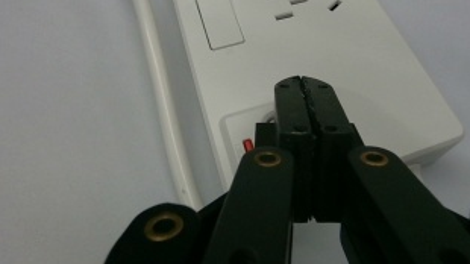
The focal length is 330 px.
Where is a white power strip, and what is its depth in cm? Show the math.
Position in the image: (284, 18)
Edge pixels: (190, 58), (381, 8)
Span in pixels = √((381 - 190)² + (58 - 8)²) = 197 px
Physical span ≈ 8.2 cm
Depth = focal length · physical span / span in pixels = 330 · 8.2 / 197 = 13.7 cm
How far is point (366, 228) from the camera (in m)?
0.065
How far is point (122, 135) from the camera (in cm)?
13.4
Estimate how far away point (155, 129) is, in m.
0.135
